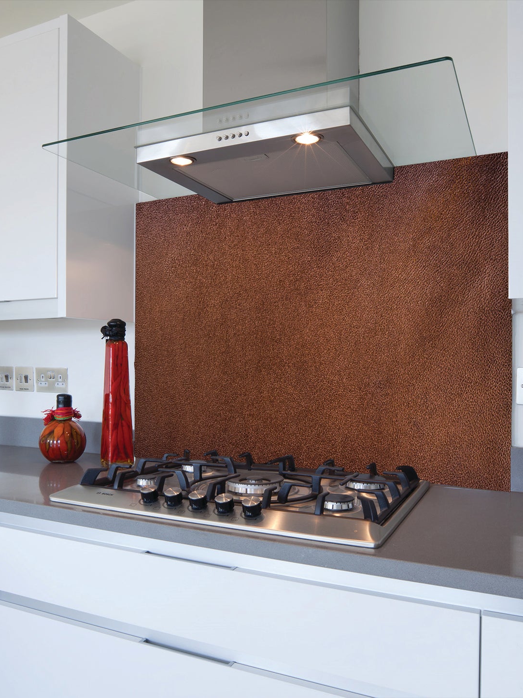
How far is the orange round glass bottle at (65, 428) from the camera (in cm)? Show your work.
Edges: (62, 393), (62, 463)
Actual size ~ 22.3 cm
Size in the image = 463 - 393 = 70 px
Focal length ~ 570 px
Distance = focal length * actual size / size in the image = 570 * 22.3 / 70 = 181.6 cm
